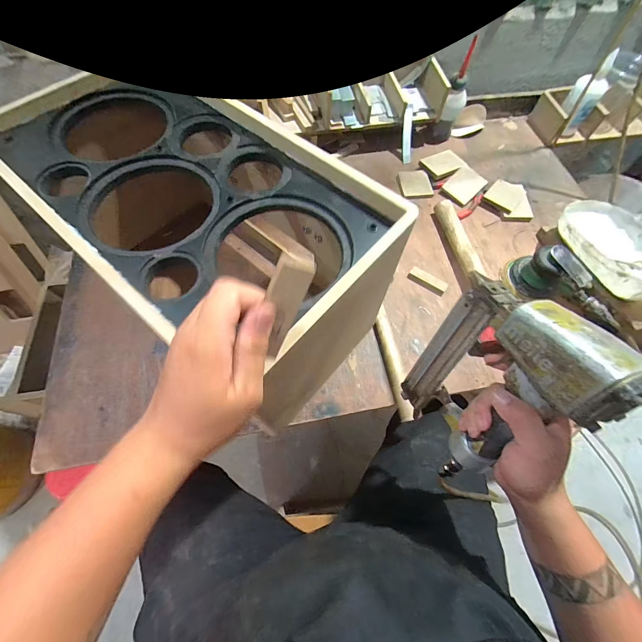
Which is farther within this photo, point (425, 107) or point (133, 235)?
point (425, 107)

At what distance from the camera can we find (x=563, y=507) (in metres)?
0.283

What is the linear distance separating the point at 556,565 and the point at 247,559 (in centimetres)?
36.9

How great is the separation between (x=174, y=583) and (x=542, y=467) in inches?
18.81

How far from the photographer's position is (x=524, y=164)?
78.5 centimetres

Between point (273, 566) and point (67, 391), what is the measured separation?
1.501ft

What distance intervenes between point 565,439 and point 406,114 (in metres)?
0.734

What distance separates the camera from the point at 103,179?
38.5cm

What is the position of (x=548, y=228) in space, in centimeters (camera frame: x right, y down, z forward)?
(49.4, -20.1, 67.4)

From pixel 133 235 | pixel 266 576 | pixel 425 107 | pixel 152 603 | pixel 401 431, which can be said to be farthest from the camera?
pixel 425 107

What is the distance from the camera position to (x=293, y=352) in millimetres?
309

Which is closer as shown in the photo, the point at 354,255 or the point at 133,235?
the point at 354,255

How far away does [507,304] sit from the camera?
0.289 meters

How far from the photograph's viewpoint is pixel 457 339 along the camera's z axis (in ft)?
1.171

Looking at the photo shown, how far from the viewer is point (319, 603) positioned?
276 millimetres

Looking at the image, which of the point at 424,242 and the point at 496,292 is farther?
the point at 424,242

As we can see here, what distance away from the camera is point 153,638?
398mm

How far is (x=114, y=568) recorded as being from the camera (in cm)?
20.5

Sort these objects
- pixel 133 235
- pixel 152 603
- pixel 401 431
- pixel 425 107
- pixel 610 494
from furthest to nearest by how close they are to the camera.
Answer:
pixel 610 494
pixel 425 107
pixel 133 235
pixel 401 431
pixel 152 603

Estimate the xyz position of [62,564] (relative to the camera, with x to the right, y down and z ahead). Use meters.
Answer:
(-0.155, 0.146, 0.186)

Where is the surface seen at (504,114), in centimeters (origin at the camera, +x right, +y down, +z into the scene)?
(49.5, -55.7, 83.6)

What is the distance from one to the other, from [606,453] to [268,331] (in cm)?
123.4

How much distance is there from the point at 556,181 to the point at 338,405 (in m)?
0.755
